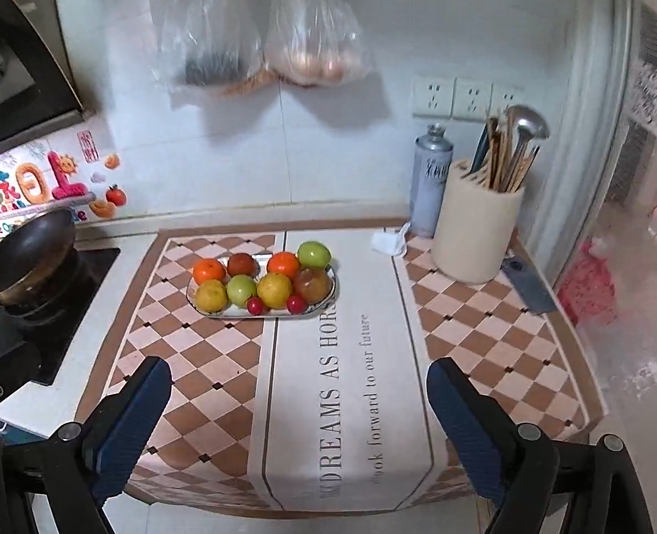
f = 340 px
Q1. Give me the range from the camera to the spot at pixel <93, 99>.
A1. 55.3cm

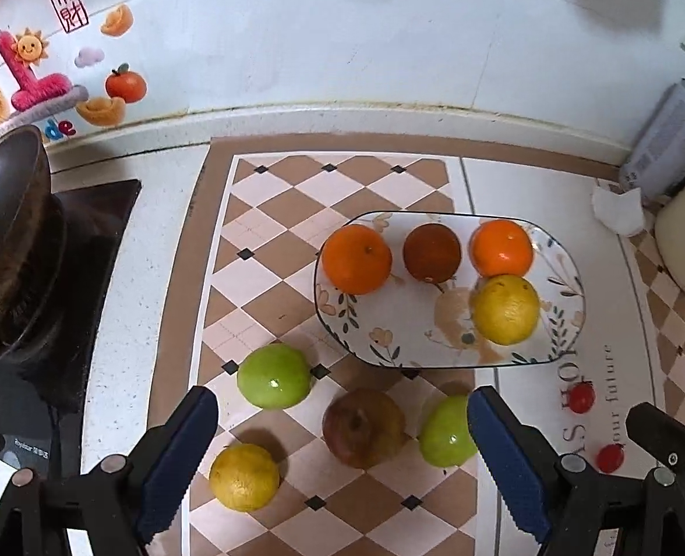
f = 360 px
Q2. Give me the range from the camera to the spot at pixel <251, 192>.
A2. 41.0cm

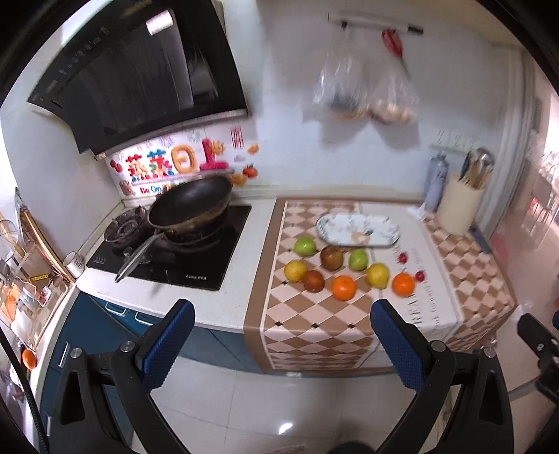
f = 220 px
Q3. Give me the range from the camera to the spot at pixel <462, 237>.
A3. 61.1cm

